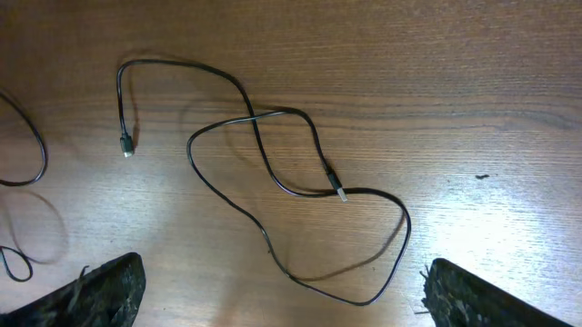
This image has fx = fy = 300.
Compared with the fingertips, the small plug at (125, 140) sits off to the side by 16.8 cm left.
The remaining forward travel before the fingers are even with the small plug at (125, 140) is 21.1 cm.
